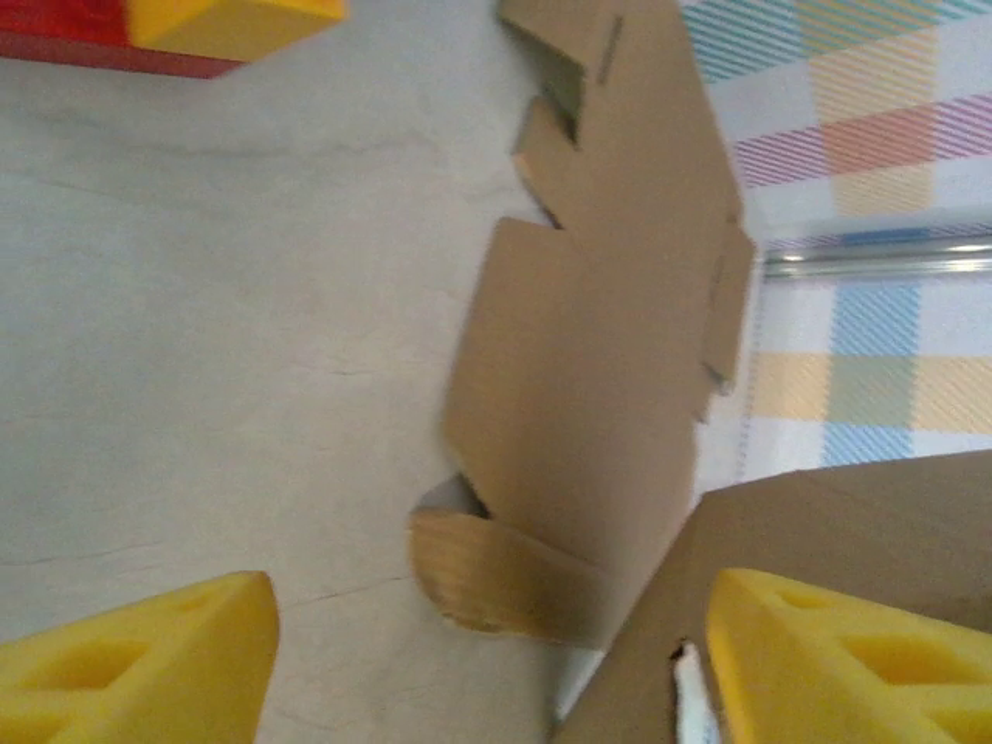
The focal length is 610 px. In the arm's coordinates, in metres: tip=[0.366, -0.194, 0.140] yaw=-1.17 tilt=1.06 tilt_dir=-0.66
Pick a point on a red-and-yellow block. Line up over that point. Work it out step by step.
Red-and-yellow block: pixel (228, 30)
Where the gripper would land: (109, 508)
Gap right in the picture ≈ 0.006 m
Gap up in the picture ≈ 0.112 m
Picture right, in the arm's axes = (cos(yaw), sin(yaw)) = (cos(-1.17), sin(-1.17)) = (0.390, -0.921)
Picture up, in the arm's axes = (-sin(yaw), cos(yaw)) = (0.921, 0.390)
Move = gap right × picture right + gap up × picture up = 0.006 × (0.390, -0.921) + 0.112 × (0.921, 0.390) = (0.105, 0.038) m
Goal = tip + move = (0.366, -0.194) + (0.105, 0.038) = (0.471, -0.156) m
Distance to move = √(0.105² + 0.038²) = 0.112 m
Already lined up (within 0.02 m)? 0.112 ≥ 0.02, so no
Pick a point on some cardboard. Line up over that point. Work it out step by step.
Cardboard: pixel (600, 337)
Where the gripper would land: (109, 508)
Gap right in the picture ≈ 0.283 m
Gap up in the picture ≈ 0.054 m
Picture right, in the arm's axes = (cos(yaw), sin(yaw)) = (cos(-1.17), sin(-1.17)) = (0.390, -0.921)
Picture up, in the arm's axes = (-sin(yaw), cos(yaw)) = (0.921, 0.390)
Move = gap right × picture right + gap up × picture up = 0.283 × (0.390, -0.921) + 0.054 × (0.921, 0.390) = (0.160, -0.240) m
Goal = tip + move = (0.366, -0.194) + (0.160, -0.240) = (0.526, -0.434) m
Distance to move = √(0.160² + (-0.240)²) = 0.288 m
Already lined up (within 0.02 m)? 0.288 ≥ 0.02, so no
